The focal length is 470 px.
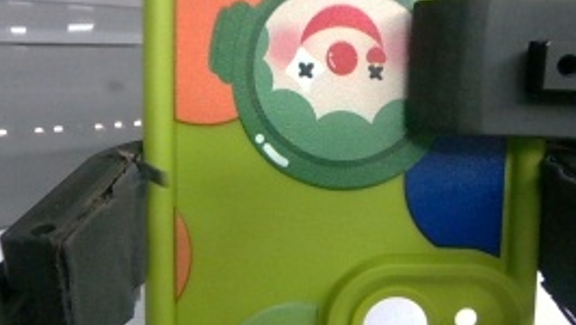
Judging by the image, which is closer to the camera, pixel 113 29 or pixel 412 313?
pixel 412 313

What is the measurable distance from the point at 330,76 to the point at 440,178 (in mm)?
28

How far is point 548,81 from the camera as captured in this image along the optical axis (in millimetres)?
72

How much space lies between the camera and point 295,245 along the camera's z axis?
0.086m

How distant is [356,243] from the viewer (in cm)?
9.0

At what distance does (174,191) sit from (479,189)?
2.16 inches

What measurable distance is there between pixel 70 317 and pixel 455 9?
73 mm

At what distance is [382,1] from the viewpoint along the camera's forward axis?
0.082 meters

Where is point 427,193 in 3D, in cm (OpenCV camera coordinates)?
(2.7, 0.6, 9.2)

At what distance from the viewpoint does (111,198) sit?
7.3 centimetres

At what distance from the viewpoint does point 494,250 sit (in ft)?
0.279

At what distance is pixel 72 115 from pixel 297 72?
0.658ft

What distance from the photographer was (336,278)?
8.7 centimetres

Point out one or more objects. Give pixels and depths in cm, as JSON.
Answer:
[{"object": "phone case", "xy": [323, 219], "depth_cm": 9.0}]

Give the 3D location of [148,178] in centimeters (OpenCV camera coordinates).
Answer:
(-2.5, 0.3, 8.4)

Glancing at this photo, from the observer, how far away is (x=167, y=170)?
0.084 m

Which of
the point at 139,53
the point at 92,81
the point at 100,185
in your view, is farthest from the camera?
the point at 139,53

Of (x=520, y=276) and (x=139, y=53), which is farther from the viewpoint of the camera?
(x=139, y=53)
